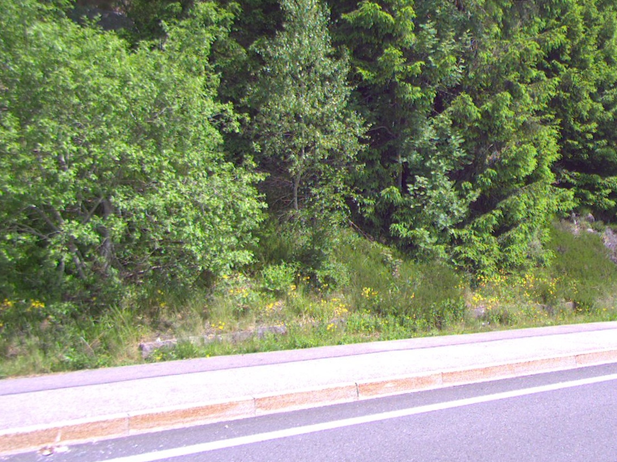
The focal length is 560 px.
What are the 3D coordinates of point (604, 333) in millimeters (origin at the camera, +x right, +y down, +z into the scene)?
(4288, 1439, 7747)

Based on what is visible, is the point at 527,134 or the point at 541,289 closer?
the point at 541,289

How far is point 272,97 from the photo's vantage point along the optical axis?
32.4ft

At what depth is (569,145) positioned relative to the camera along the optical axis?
16.2 meters

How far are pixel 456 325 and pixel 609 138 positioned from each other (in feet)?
36.4

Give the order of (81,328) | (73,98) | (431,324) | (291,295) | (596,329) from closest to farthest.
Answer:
1. (73,98)
2. (81,328)
3. (596,329)
4. (291,295)
5. (431,324)

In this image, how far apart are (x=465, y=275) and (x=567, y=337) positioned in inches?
153

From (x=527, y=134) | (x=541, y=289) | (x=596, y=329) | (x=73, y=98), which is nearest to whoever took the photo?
(x=73, y=98)

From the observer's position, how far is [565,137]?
50.3ft

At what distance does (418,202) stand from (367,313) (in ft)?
12.2

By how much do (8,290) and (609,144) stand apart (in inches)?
616

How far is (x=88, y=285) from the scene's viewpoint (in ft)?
26.8

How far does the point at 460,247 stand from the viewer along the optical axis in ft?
38.0

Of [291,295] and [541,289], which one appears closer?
[291,295]

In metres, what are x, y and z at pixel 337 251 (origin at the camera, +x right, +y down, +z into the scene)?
(0.59, 0.38, 10.95)

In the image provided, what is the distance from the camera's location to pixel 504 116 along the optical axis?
45.7 ft

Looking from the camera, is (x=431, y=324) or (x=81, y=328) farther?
(x=431, y=324)

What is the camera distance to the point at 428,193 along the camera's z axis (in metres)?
11.3

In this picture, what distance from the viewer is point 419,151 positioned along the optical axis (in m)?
12.0

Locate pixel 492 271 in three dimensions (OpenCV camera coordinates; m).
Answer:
(3.90, 0.82, 11.58)

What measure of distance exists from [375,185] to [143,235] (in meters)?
5.45

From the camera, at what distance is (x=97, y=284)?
26.8 feet

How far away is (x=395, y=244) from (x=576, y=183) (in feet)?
26.8
